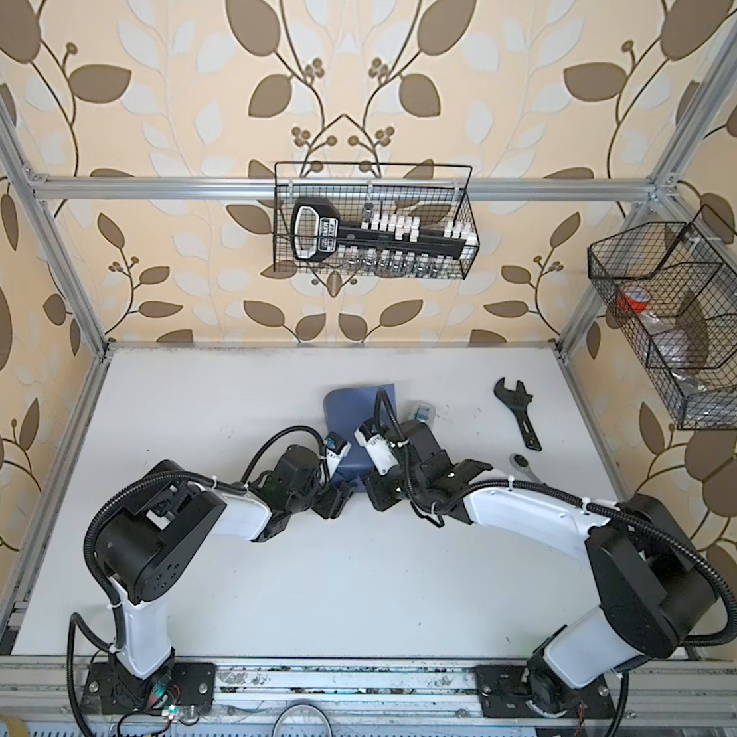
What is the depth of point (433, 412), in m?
1.051
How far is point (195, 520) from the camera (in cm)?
51.6
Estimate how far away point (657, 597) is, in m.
0.448
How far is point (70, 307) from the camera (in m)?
1.142
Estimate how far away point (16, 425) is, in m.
0.938
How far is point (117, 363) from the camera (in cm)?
122.1
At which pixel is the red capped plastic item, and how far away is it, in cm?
(633, 295), 89.5 cm
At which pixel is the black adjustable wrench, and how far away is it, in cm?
(518, 399), 110.7 cm
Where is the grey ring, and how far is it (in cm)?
(272, 734), 72.0 cm
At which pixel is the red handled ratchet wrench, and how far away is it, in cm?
(516, 459), 100.3 cm
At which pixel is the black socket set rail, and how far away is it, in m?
(319, 231), 0.851 m
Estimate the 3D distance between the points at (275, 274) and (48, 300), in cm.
49.1
